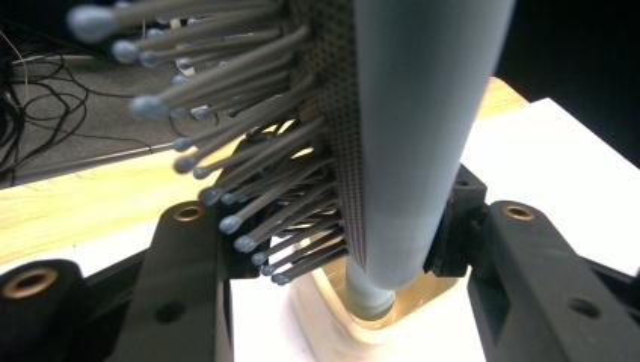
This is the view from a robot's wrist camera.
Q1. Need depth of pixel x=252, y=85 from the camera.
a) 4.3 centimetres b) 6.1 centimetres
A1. b) 6.1 centimetres

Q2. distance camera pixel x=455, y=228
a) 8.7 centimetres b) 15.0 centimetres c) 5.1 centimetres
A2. a) 8.7 centimetres

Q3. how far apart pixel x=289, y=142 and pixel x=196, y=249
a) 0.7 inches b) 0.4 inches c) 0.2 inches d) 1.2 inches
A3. d) 1.2 inches

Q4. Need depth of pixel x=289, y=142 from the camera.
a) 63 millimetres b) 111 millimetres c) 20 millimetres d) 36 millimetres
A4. a) 63 millimetres

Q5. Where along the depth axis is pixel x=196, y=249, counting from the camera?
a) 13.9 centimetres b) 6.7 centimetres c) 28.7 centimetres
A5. b) 6.7 centimetres

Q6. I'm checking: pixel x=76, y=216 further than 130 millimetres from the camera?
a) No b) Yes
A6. b) Yes

